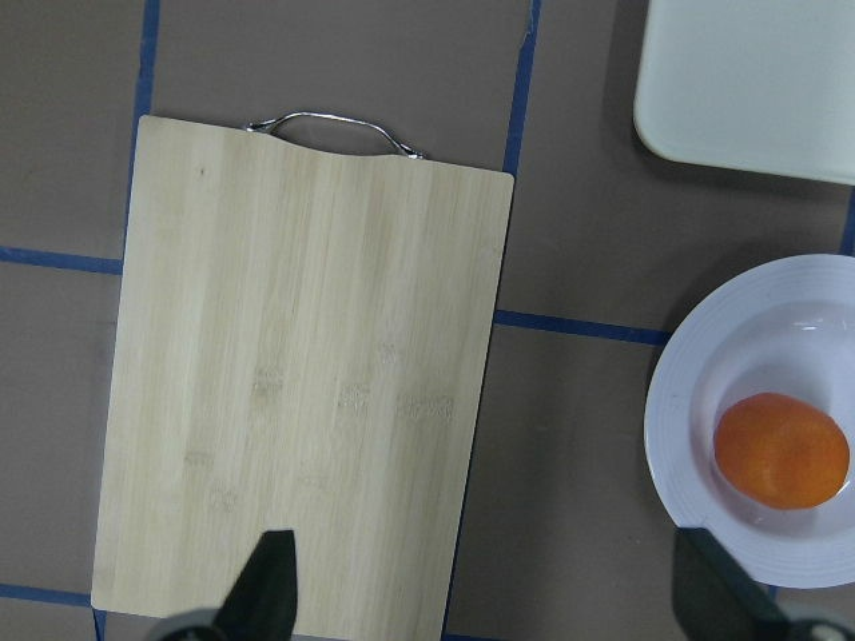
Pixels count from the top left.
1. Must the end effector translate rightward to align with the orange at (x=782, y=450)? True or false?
True.
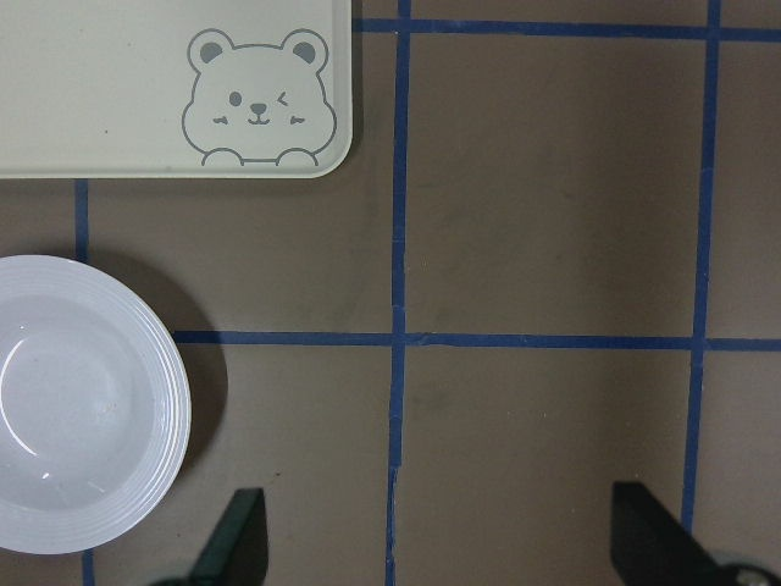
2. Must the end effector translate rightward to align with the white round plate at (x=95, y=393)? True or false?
False.
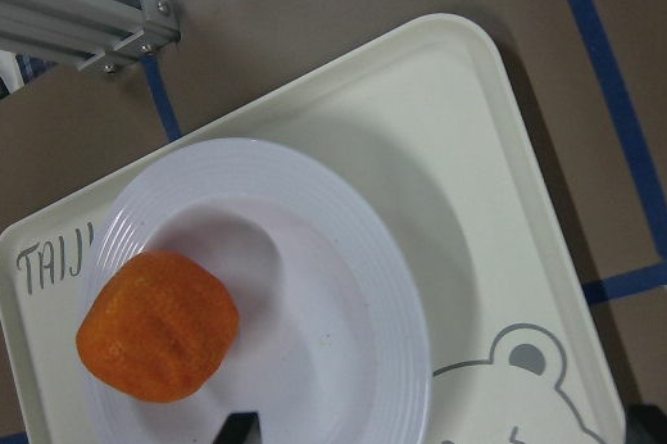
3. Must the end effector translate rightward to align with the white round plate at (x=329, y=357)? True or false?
False.
